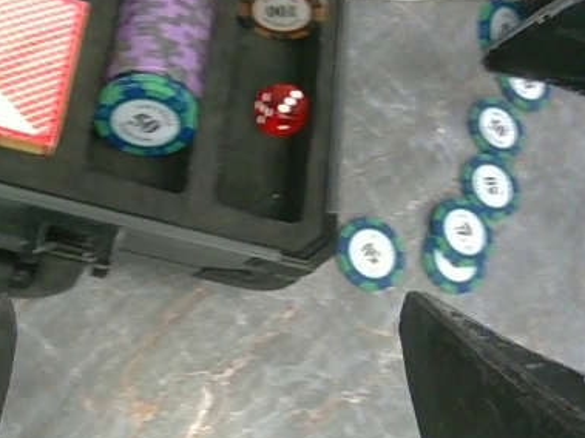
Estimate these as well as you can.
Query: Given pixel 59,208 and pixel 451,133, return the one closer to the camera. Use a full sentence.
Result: Looking at pixel 59,208 and pixel 451,133, the camera sits closer to pixel 59,208.
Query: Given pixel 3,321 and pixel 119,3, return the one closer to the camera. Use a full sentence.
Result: Looking at pixel 3,321 and pixel 119,3, the camera sits closer to pixel 3,321.
